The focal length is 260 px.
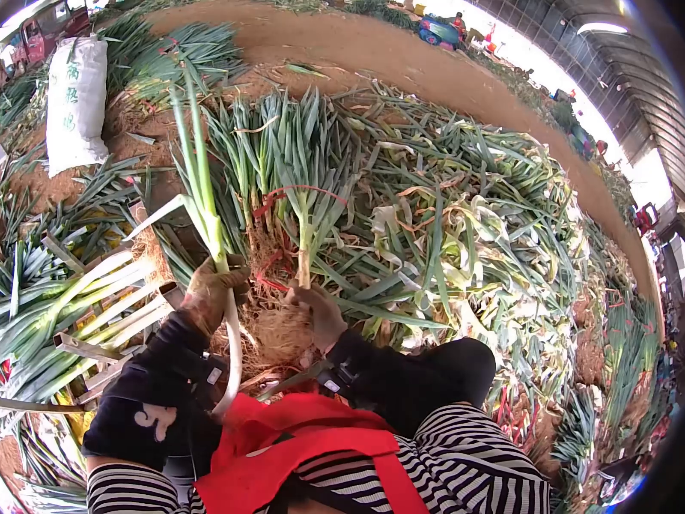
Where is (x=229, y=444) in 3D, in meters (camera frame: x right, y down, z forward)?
(-0.168, 0.300, 0.308)

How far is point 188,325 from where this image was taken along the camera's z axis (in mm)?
277

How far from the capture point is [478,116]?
2.301m

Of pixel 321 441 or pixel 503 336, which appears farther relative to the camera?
pixel 503 336

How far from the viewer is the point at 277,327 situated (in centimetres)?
42.5

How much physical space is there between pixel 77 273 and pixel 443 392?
958 millimetres

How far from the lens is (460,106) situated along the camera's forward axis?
214.6 cm

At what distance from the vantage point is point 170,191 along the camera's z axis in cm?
86.6

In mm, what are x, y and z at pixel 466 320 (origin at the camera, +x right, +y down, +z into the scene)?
(452, 224, 852)

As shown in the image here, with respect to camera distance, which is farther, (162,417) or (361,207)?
(361,207)

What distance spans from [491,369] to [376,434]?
0.974 feet

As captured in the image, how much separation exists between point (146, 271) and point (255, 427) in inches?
18.15

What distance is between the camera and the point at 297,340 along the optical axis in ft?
1.412

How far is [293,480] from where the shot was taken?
19.3 cm

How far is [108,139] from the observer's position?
909mm

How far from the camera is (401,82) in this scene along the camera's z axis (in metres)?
1.941

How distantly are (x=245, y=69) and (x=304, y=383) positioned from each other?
1.936 meters

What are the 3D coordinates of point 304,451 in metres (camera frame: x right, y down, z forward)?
(-0.032, 0.201, 0.214)

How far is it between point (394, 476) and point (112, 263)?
768 millimetres

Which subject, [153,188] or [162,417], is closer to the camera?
[162,417]

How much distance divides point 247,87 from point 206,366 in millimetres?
1591
